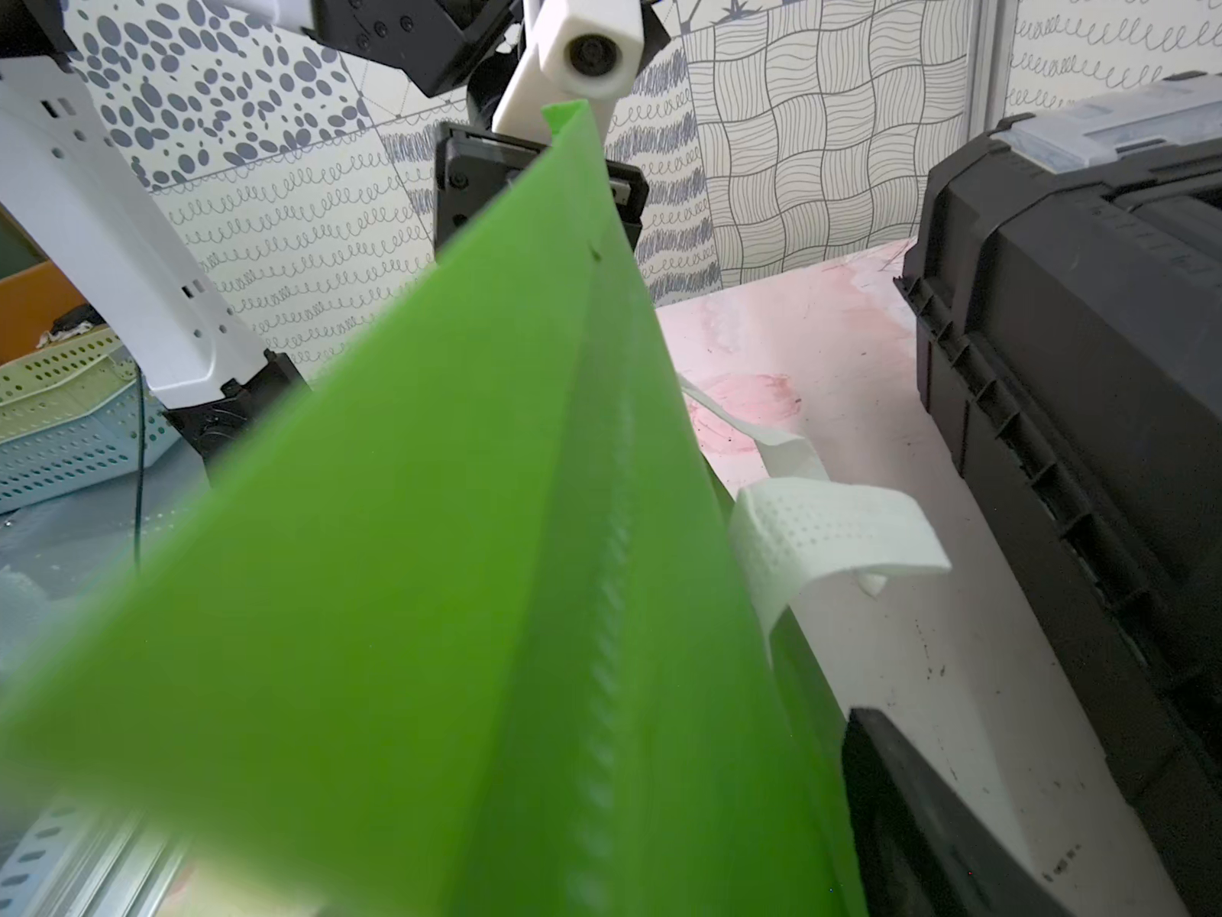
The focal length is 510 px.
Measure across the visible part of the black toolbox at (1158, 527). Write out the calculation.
Physical size ≈ 35.2 cm
Endpoints: (1158, 83), (1158, 850)
Size in pixels = 850 − 83 = 767 px
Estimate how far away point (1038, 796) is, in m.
0.23
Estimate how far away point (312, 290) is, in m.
0.68
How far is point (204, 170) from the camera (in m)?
0.59
